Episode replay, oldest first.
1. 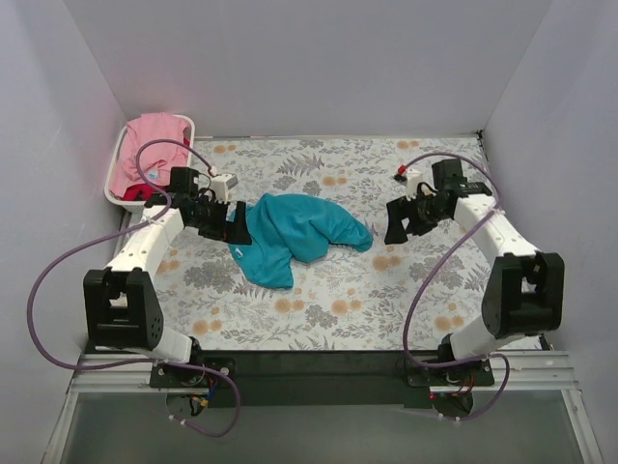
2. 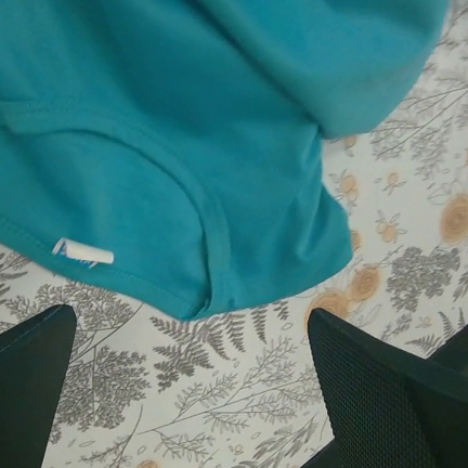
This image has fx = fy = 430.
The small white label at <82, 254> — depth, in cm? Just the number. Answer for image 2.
22.0
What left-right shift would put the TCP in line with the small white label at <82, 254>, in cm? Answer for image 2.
left: 5.6
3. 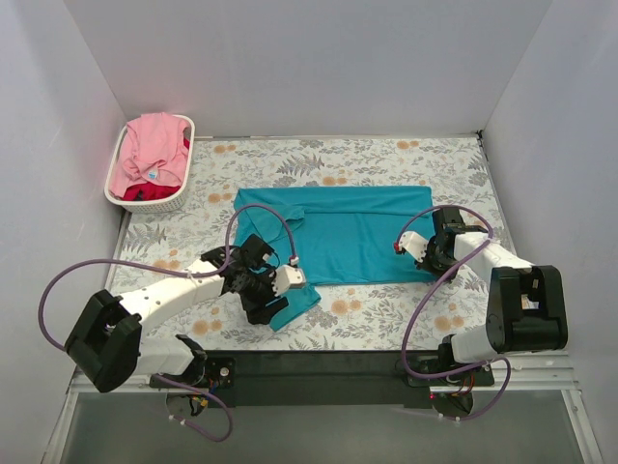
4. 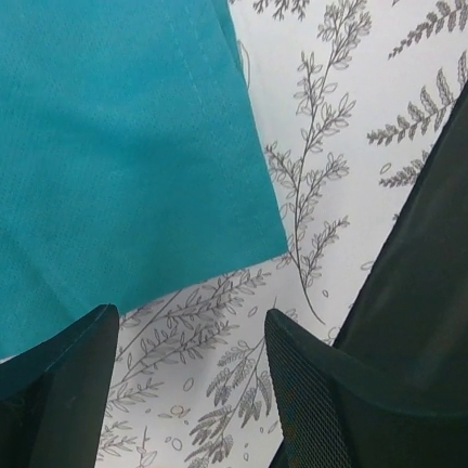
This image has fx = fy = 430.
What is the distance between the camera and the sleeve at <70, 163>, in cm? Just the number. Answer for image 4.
14.4
